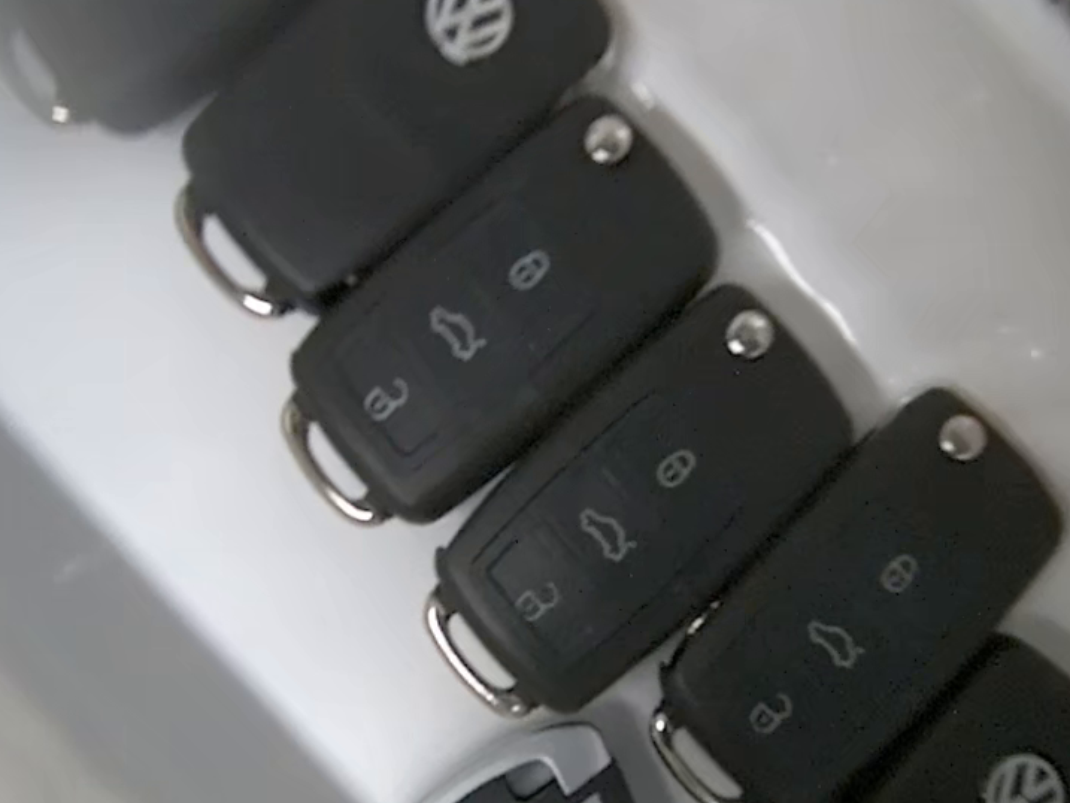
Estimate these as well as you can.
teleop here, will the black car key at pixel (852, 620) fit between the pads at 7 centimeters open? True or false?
true
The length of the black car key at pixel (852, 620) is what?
approximately 7.0 centimeters
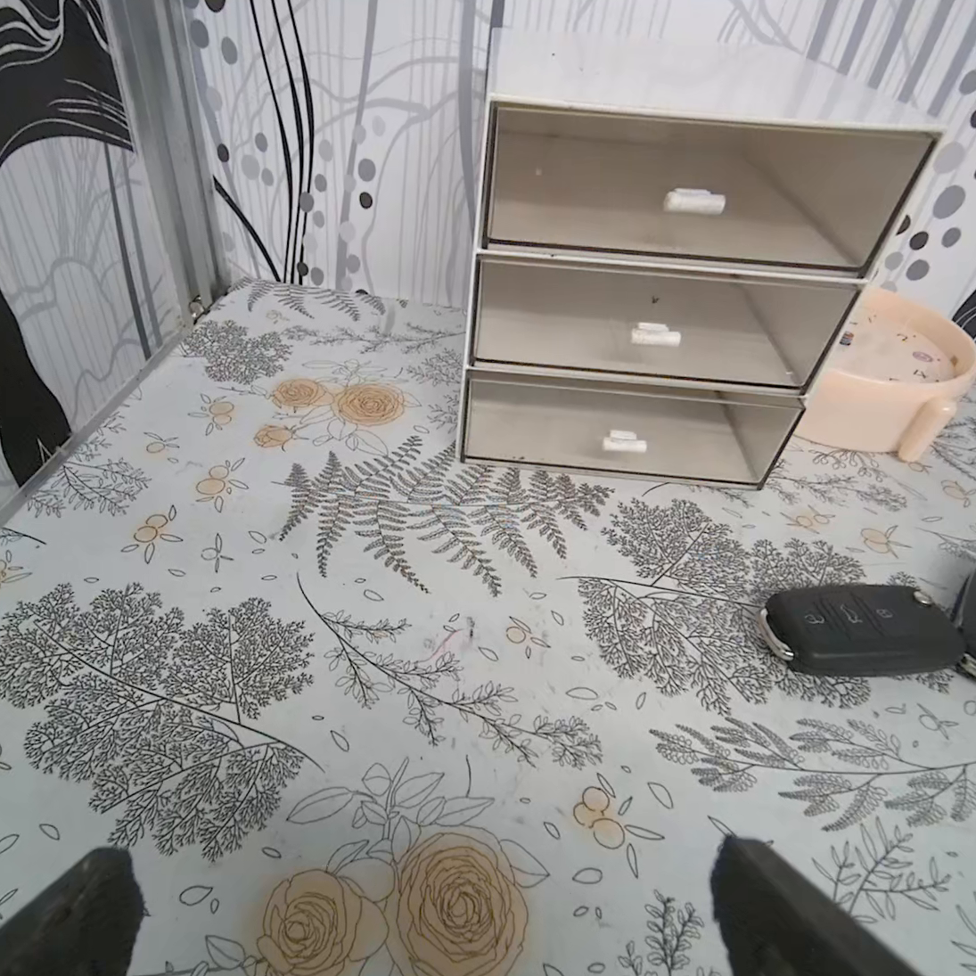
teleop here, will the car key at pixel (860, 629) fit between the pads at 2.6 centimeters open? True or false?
false
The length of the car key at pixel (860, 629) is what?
approximately 7.0 centimeters
